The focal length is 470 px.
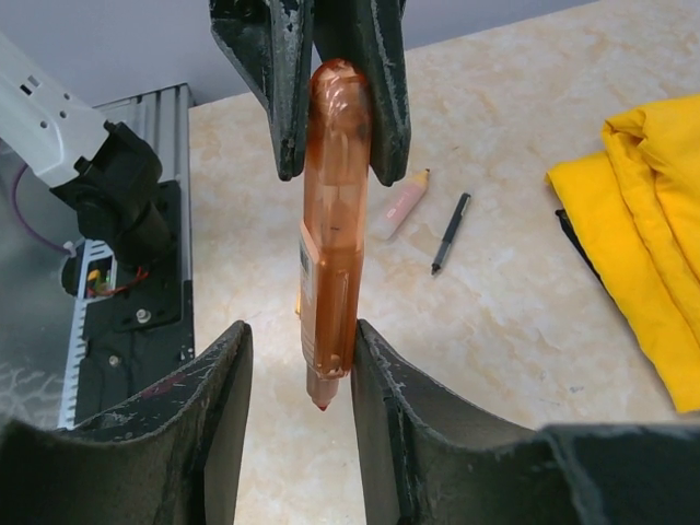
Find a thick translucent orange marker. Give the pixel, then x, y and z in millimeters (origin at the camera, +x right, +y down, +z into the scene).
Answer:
(333, 252), at (-4, -2, 108)

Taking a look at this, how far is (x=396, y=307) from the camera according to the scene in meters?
0.443

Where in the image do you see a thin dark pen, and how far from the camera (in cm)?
[451, 232], 47.6 cm

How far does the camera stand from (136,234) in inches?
17.92

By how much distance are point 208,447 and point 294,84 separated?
0.222 feet

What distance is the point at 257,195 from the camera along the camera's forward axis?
21.50 inches

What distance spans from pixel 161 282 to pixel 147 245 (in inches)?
1.62

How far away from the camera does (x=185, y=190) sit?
564mm

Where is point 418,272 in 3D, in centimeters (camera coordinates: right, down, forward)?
(6.5, 1.0, 46.2)

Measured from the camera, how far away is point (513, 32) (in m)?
0.664

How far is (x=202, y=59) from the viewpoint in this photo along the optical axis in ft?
2.228

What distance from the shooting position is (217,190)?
559 millimetres

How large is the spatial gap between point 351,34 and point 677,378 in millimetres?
378

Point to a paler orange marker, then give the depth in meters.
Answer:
(400, 201), 0.497 meters

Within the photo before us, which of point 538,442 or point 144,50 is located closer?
point 538,442

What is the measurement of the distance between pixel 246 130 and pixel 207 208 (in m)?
0.135

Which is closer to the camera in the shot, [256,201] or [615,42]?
[256,201]

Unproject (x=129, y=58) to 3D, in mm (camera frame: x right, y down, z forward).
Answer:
(-317, -293, 655)

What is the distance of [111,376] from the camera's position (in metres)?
0.424

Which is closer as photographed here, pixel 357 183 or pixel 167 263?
pixel 357 183
